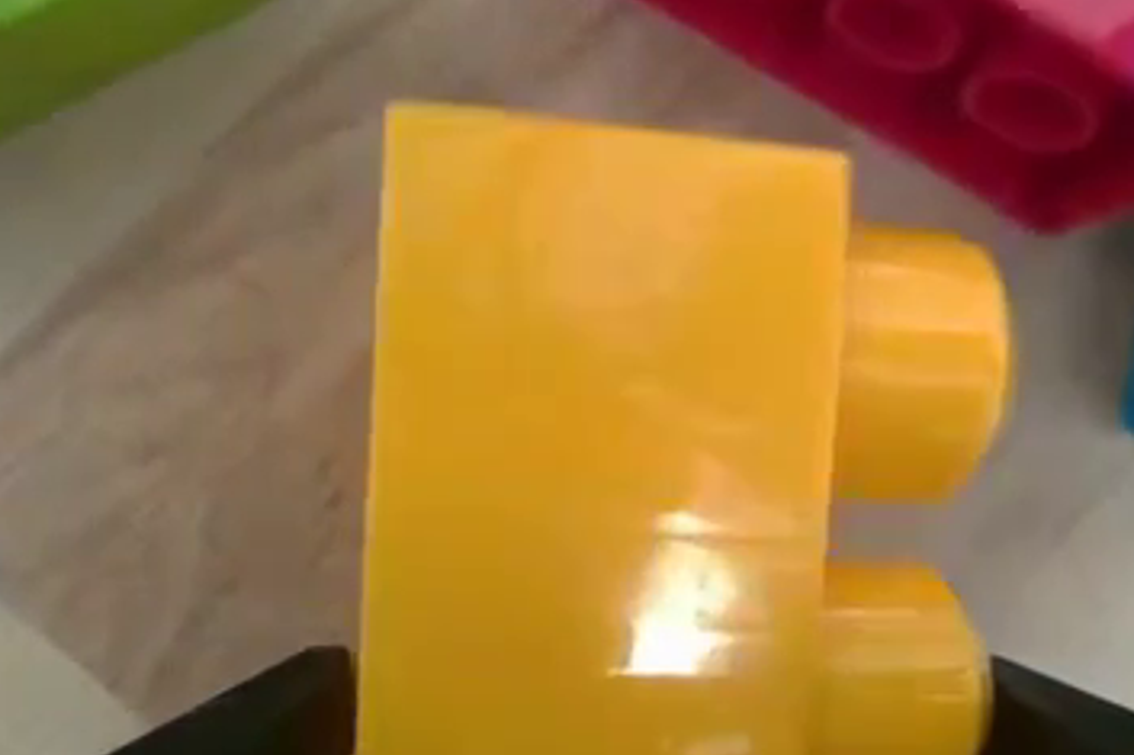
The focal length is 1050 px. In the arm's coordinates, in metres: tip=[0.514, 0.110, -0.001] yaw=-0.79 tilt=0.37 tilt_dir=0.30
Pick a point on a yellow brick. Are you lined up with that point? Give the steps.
Yellow brick: pixel (637, 512)
Spot straight below the gripper: (659, 691)
Error right in the image ≈ -0.009 m
Error up in the image ≈ 0.020 m
Image right, in the arm's axes = (cos(yaw), sin(yaw)) = (cos(-0.79), sin(-0.79)) = (0.704, -0.710)
Image up, in the arm's axes = (-sin(yaw), cos(yaw)) = (0.710, 0.704)
Move = error right · image right + error up · image up = -0.009 · (0.704, -0.710) + 0.020 · (0.710, 0.704) = (0.008, 0.020) m
New position = tip + move = (0.514, 0.110) + (0.008, 0.020) = (0.522, 0.130) m
Length of the move = √(0.008² + 0.020²) = 0.022 m
Lined up (within 0.02 m)? 0.022 ≥ 0.02, so no
